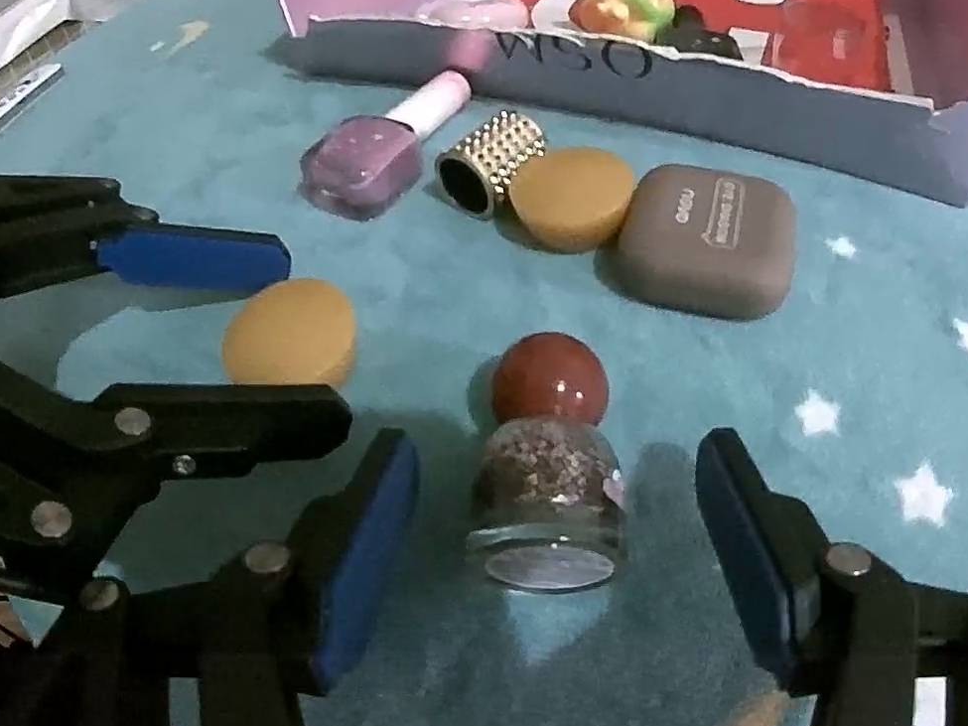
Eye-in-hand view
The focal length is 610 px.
Question: Suppose the wrist-camera picture is spun 180 degrees. Of the smooth orange ball or the studded silver cylinder at 479,168, which ends up closer to the image's bottom?
A: the smooth orange ball
B: the studded silver cylinder
Answer: B

Question: If the image is revealed gradually from the bottom up, which of the smooth orange ball or the studded silver cylinder at 479,168 appears first?
A: the smooth orange ball
B: the studded silver cylinder
Answer: A

